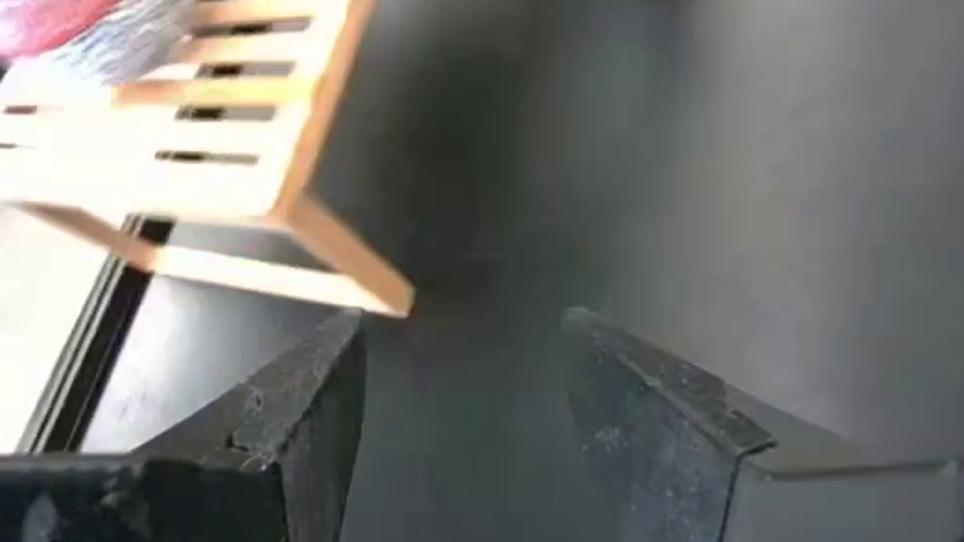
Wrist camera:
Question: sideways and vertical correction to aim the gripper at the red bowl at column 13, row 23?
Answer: Left: 18.4 cm / up: 5.2 cm.

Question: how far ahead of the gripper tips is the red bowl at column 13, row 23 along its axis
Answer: 17.6 cm.

